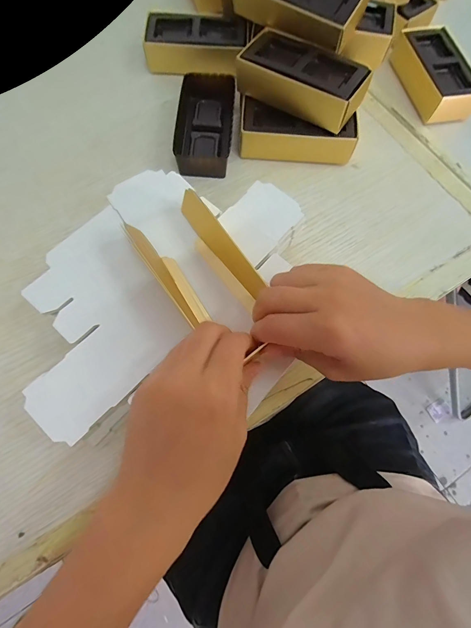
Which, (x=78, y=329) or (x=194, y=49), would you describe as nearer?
(x=78, y=329)

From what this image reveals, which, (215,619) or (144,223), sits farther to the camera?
(215,619)

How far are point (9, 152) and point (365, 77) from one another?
35.8 cm

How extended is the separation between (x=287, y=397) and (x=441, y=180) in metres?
0.29

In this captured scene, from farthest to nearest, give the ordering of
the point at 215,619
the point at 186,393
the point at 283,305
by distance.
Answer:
1. the point at 215,619
2. the point at 283,305
3. the point at 186,393

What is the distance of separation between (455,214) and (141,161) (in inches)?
12.98

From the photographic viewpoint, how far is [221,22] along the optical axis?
36.5 cm

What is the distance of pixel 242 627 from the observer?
28.7 centimetres

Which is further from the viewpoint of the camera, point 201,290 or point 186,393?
point 201,290

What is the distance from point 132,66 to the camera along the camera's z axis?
38.3 centimetres

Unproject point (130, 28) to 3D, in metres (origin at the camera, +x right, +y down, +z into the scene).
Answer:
(-0.134, -0.362, 0.409)

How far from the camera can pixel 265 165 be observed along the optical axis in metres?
0.33

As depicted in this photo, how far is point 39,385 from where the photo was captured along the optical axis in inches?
8.26

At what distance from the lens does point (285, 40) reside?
12.07 inches

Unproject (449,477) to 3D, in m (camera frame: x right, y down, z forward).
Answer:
(0.624, 0.479, 0.888)

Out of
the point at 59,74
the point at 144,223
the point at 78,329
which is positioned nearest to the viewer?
the point at 78,329

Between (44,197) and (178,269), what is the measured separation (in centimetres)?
17.6

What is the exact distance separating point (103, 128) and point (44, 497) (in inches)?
14.15

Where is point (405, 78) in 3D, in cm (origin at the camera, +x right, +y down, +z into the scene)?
(19.9, -27.4, 37.2)

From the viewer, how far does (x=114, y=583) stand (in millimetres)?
147

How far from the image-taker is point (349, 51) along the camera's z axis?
0.34 meters

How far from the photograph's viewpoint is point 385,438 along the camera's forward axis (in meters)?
0.41

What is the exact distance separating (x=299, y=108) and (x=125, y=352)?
276mm
